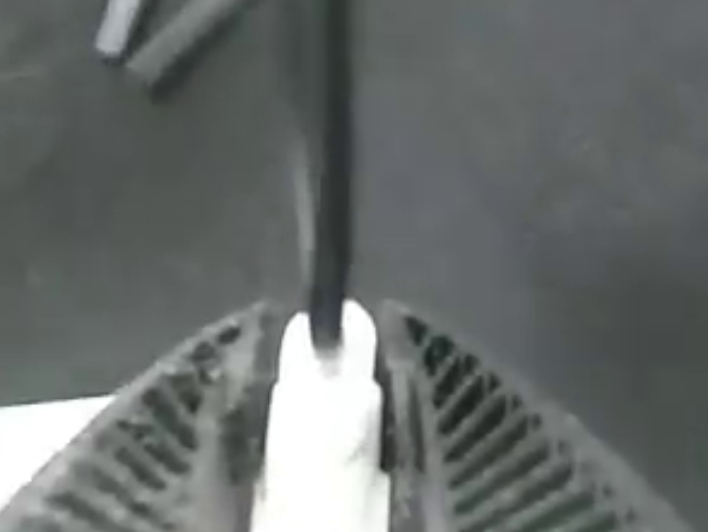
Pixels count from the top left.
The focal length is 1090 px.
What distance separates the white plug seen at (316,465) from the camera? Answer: It's about 12.3 centimeters away.
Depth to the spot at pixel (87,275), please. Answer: Maybe 19.3 centimeters.
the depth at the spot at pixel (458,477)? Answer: Roughly 10.3 centimeters from the viewpoint.
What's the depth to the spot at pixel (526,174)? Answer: Roughly 18.5 centimeters.
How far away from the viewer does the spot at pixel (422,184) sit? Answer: I'd estimate 18.6 centimeters.
